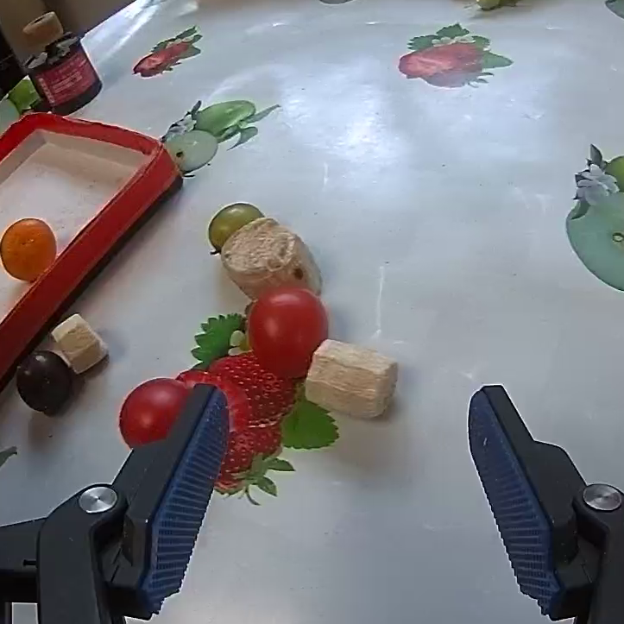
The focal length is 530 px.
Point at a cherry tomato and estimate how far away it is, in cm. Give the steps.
Pixel: (286, 328)
Opposite edges: (265, 365), (307, 289)
Size in the image = sqrt((307 - 265)^2 + (365 - 289)^2) = 87 px
True size ≈ 3.3 cm
Depth = focal length * true size / size in the image = 530 * 3.3 / 87 = 20.1 cm
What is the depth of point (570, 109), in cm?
27.6
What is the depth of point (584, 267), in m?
0.207
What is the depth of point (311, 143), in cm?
30.0
